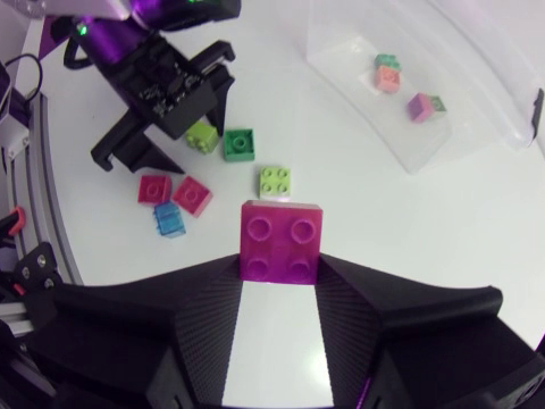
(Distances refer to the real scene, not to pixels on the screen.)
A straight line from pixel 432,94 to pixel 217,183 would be 23.9 cm long.
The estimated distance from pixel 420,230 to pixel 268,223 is 26.9 cm.
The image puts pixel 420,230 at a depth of 28.6 cm.
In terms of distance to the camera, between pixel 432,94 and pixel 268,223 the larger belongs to pixel 432,94.
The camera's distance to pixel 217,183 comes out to 28.3 cm.
